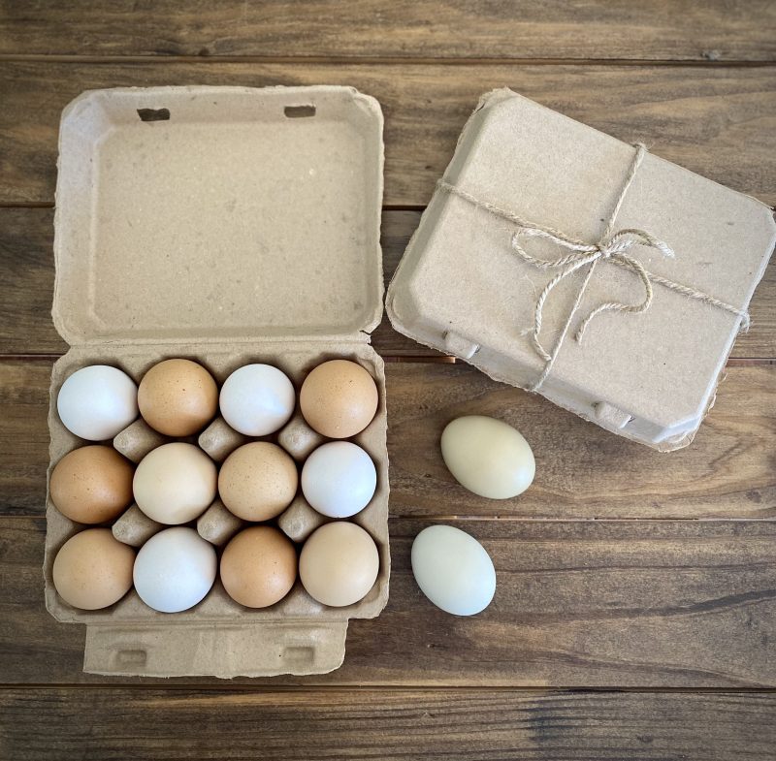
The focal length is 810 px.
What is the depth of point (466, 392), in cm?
46.9
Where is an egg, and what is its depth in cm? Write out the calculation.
Position in the image: (488, 457)
Edges: (445, 428), (530, 485)
Apparent size = sqrt((530 - 445)^2 + (485 - 428)^2) = 102 px
Real size: about 5.6 cm
Distance from the camera = focal length * real size / apparent size = 810 * 5.6 / 102 = 44.5 cm
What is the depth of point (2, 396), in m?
0.467
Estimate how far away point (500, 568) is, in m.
0.458
